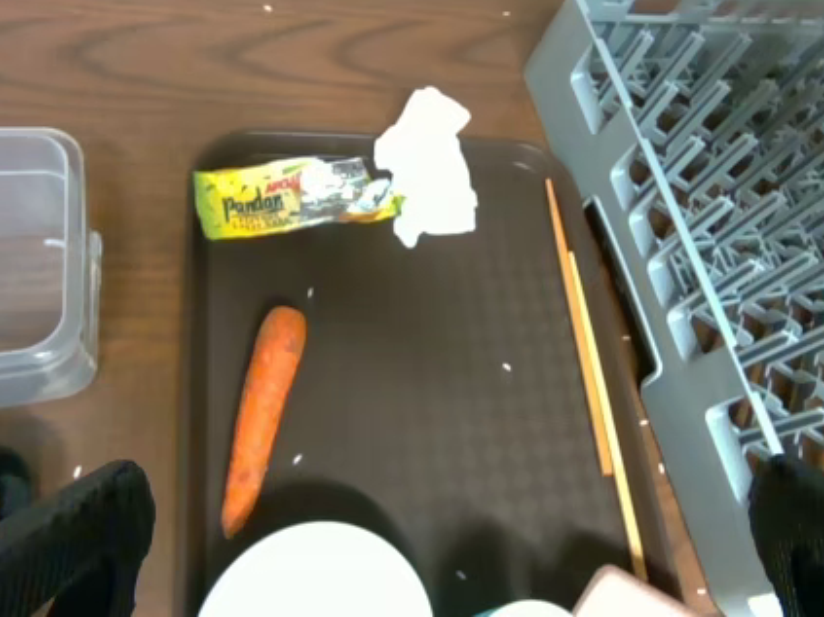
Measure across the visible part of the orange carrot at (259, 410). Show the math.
Real size: about 13.3 cm
Opposite edges: (222, 530), (291, 308)
Size in pixels = sqrt((291 - 222)^2 + (530 - 308)^2) = 232 px
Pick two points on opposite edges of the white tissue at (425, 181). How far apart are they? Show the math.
Real size: about 11.6 cm
Opposite edges: (417, 91), (430, 234)
Size in pixels = sqrt((430 - 417)^2 + (234 - 91)^2) = 144 px
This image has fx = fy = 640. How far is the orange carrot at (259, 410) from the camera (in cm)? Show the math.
Depth = focal length * real size / size in pixels = 640 * 13.3 / 232 = 36.7 cm
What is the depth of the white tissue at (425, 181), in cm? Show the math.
Depth = focal length * real size / size in pixels = 640 * 11.6 / 144 = 51.6 cm
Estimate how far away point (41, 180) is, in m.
0.359
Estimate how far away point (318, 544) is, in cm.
33.1
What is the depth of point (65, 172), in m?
0.328
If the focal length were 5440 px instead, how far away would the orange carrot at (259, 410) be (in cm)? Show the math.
Depth = focal length * real size / size in pixels = 5440 * 13.3 / 232 = 311.9 cm
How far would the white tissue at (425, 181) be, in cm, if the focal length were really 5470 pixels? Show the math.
Depth = focal length * real size / size in pixels = 5470 * 11.6 / 144 = 440.6 cm
